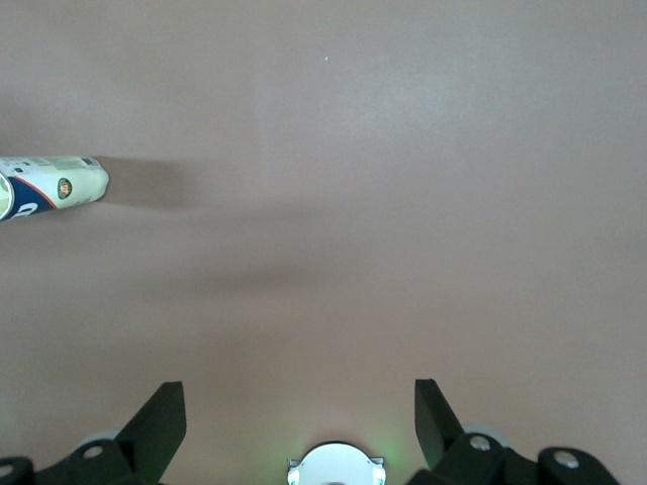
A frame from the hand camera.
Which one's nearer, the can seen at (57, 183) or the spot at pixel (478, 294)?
The can seen at (57, 183).
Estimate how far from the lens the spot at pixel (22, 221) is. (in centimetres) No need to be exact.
Roughly 65 centimetres.
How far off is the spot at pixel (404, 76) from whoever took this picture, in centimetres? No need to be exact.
Roughly 58 centimetres.
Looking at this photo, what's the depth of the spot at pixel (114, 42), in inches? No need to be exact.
Roughly 23 inches.
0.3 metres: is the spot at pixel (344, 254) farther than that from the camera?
Yes.
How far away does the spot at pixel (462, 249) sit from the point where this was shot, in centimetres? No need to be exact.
Roughly 64 centimetres.
